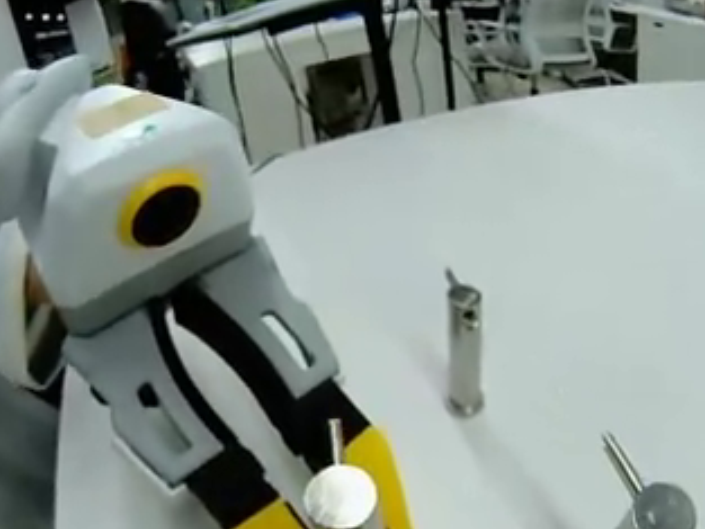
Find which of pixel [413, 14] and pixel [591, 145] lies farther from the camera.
pixel [413, 14]
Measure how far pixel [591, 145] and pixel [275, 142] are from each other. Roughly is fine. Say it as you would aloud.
one hundred sixty-nine centimetres
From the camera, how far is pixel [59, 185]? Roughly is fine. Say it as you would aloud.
eleven centimetres
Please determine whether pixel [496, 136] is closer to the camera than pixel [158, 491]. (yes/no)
no
